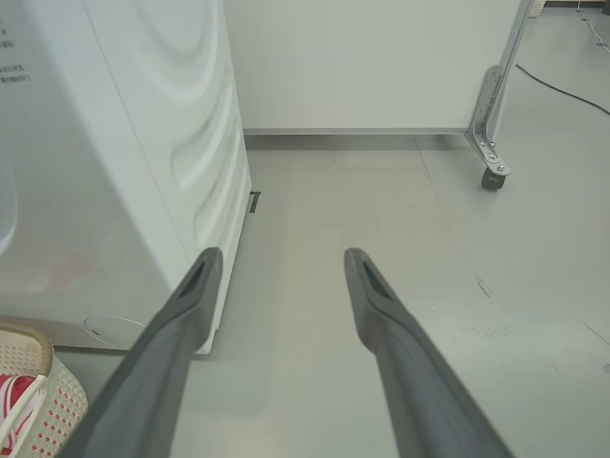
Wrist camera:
[request] Is the spot at [118, 340] or the white washing machine seen at [130, 158] the nearer one? Reply in plain English.
[reply] The white washing machine seen at [130, 158] is nearer the lens.
[request] Is the spot at [93, 355] or the spot at [62, 72] the nearer one? Reply in plain English.
[reply] The spot at [62, 72] is nearer the lens.
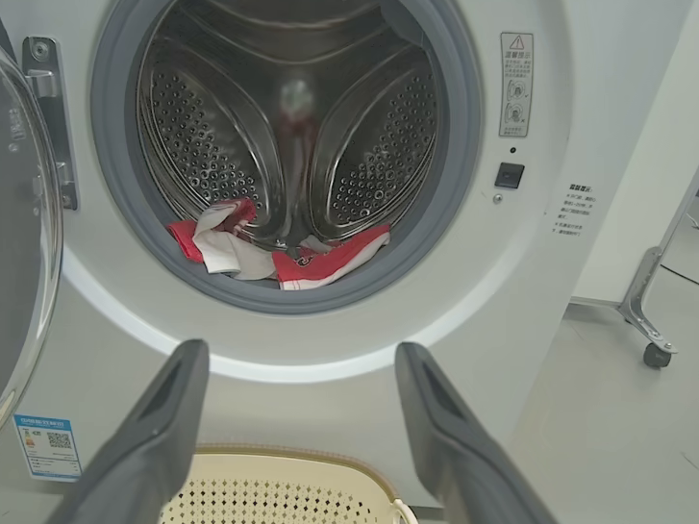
[request] Is the spot at [444, 166] or the spot at [40, 257] the nearer one? Reply in plain English.
[reply] The spot at [40, 257] is nearer the lens.
[request] Is the spot at [85, 226] or the spot at [643, 165] the nearer one? Reply in plain English.
[reply] The spot at [85, 226] is nearer the lens.
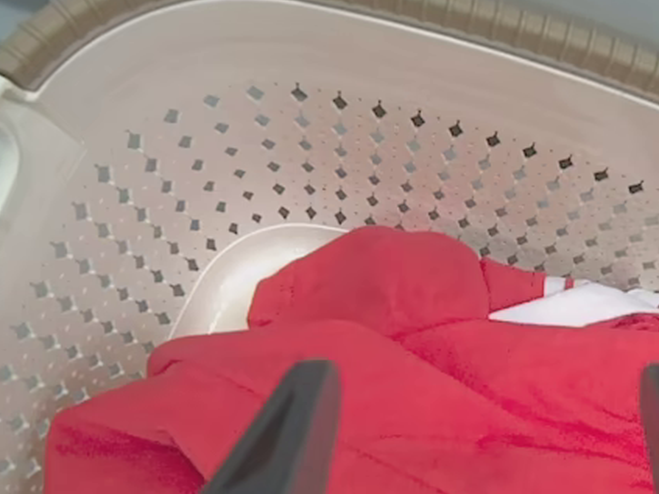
[request] Is the spot at [370, 63] or the spot at [119, 335] the nearer one? Reply in plain English.
[reply] The spot at [370, 63] is nearer the lens.
[request] Is the spot at [140, 279] or the spot at [64, 16] the nearer one? Reply in plain English.
[reply] The spot at [64, 16] is nearer the lens.
